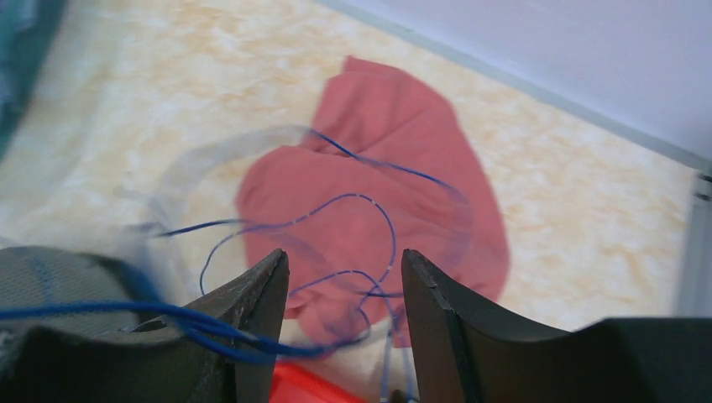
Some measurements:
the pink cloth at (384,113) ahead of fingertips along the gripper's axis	28.4 centimeters
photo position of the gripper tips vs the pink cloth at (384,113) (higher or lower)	lower
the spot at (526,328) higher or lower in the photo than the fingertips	lower
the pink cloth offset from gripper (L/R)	3.8 centimeters right
